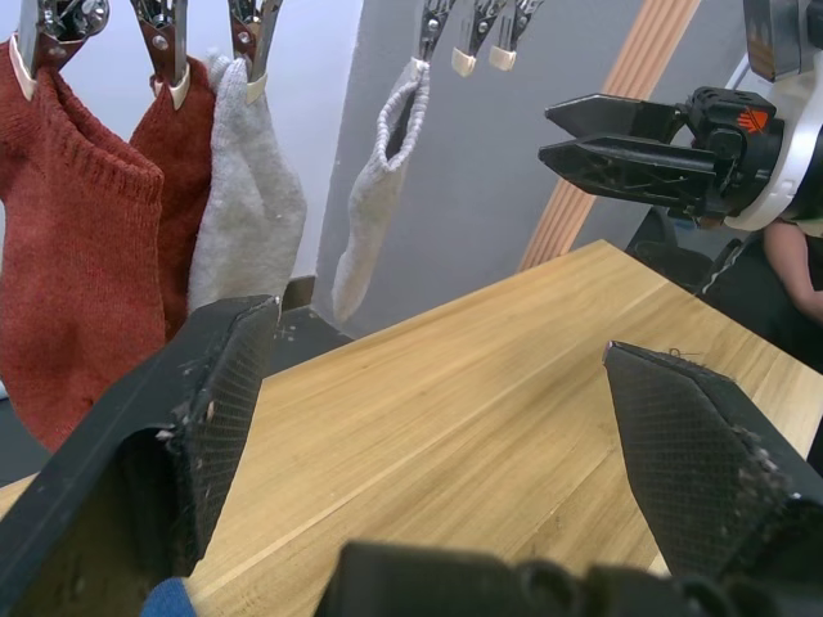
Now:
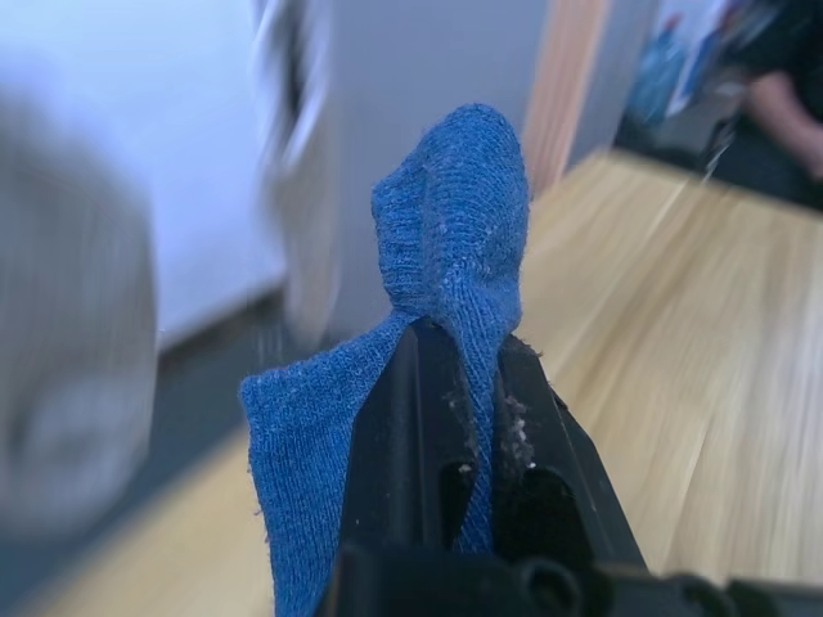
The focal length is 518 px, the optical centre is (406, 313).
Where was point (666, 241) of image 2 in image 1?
[632, 321]
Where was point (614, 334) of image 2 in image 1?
[564, 374]
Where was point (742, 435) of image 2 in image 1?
hidden
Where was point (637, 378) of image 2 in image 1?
[570, 408]
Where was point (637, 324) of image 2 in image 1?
[585, 373]
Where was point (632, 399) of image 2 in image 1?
[561, 420]
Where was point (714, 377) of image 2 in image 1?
hidden
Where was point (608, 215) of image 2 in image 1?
[594, 289]
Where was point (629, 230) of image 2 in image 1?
[605, 305]
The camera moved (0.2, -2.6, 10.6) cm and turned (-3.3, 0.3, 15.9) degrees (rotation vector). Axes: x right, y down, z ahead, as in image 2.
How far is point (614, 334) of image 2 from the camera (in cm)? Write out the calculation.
Same point in image 1: (564, 374)
Lens distortion: small
Without the rotation = (564, 374) rotated by (3.3, -0.3, -15.9) degrees = (567, 299)
Shift in x = 567 - 614 = -47 px
Pixels from centre = 567 - 406 = 161 px
Depth = (focal length · move right - pixels from centre · move ahead) / shift = (518 · 0.2 - 161 · 10.6) / (-47) = (103.6 - 1706.6) / (-47) = -1603 / (-47) = 34.1 cm
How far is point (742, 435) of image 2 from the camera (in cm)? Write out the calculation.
Same point in image 1: hidden, so can't triangulate
Estimated depth ≈ 28.3 cm
